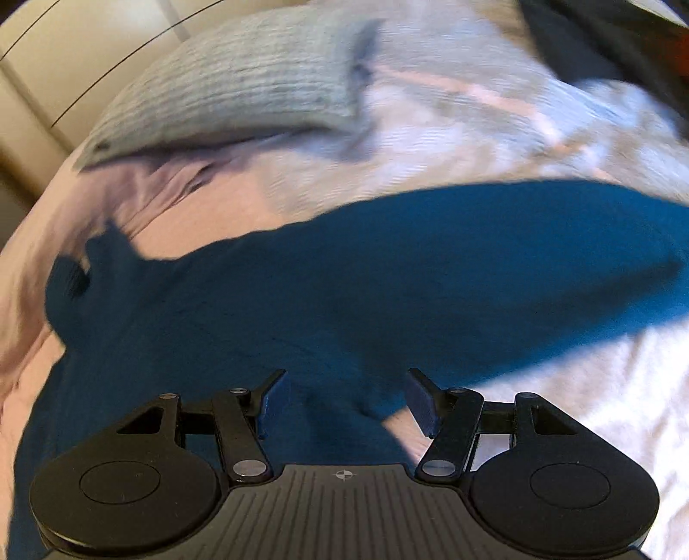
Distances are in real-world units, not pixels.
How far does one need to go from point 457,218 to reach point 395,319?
75 millimetres

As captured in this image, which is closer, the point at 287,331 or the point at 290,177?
the point at 287,331

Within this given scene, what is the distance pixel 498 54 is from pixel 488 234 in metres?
0.273

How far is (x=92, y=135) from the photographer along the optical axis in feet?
0.884

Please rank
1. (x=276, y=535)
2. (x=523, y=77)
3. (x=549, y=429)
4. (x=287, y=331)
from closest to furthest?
(x=276, y=535), (x=549, y=429), (x=287, y=331), (x=523, y=77)

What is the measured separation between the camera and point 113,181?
297mm

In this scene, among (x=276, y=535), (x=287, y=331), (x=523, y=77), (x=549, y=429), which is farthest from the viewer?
(x=523, y=77)

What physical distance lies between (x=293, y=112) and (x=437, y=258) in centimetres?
19.0

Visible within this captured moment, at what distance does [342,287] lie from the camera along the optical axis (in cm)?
18.5

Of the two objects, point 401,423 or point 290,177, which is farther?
point 290,177

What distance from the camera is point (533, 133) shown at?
0.203 meters

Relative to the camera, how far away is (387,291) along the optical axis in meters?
0.176

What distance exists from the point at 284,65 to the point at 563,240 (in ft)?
0.828

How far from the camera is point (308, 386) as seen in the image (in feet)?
0.536

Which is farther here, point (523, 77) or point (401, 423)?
point (523, 77)

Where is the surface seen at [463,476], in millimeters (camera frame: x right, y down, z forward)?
(24, 36, 56)

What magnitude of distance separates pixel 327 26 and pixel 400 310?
0.912 ft

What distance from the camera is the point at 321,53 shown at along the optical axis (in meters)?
0.217

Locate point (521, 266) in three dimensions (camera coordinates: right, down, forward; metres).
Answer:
(0.094, -0.019, 0.156)

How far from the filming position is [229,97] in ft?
0.795

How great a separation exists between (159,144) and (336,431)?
1.145ft

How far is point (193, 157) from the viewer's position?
0.305 metres

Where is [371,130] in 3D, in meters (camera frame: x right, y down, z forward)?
(0.021, -0.146, 0.249)
